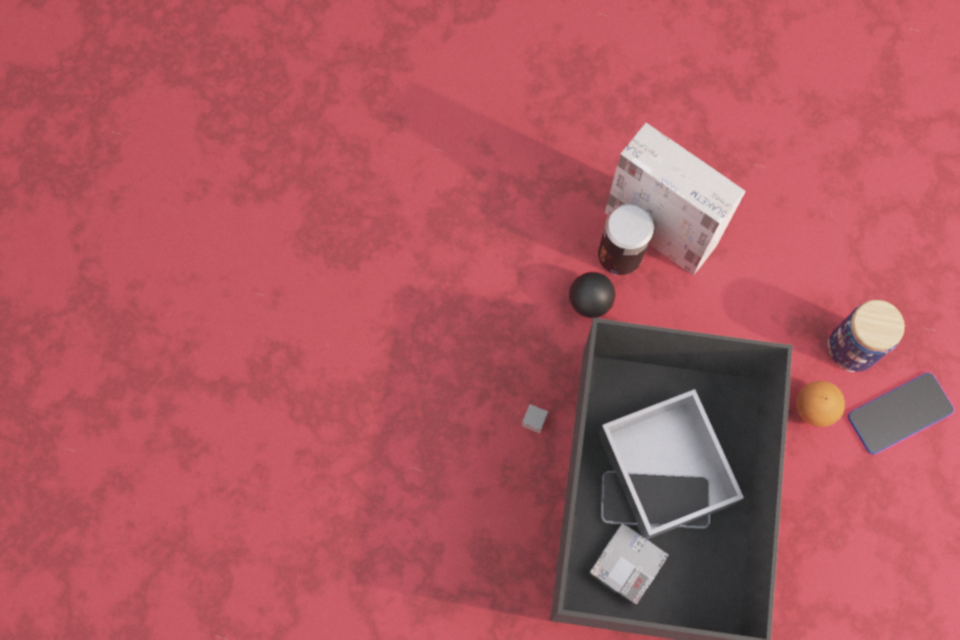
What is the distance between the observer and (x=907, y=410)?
176.6 centimetres

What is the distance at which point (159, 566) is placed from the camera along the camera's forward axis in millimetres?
1711

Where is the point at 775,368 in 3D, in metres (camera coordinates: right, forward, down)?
(0.398, 1.689, 0.065)

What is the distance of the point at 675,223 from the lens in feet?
5.649

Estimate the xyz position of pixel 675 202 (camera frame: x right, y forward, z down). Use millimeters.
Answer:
(259, 1666, -156)

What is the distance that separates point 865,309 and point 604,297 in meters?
0.351

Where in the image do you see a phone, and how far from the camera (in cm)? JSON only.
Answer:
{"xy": [900, 413], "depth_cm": 176.5}

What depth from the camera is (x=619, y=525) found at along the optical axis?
5.658 ft

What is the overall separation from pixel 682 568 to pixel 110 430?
0.817m

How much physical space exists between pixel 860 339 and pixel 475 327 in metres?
0.531

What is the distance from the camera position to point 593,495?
173.6 cm

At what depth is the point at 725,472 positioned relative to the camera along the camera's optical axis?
1692 mm

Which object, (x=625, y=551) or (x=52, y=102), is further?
(x=52, y=102)

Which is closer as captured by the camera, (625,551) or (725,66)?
(625,551)

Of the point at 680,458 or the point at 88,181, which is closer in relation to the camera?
the point at 680,458

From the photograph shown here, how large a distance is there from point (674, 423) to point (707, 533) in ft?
0.518

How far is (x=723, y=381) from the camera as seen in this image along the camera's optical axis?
70.19 inches

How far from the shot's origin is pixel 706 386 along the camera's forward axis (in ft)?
5.842

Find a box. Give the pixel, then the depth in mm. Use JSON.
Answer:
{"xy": [674, 196], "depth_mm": 1653}
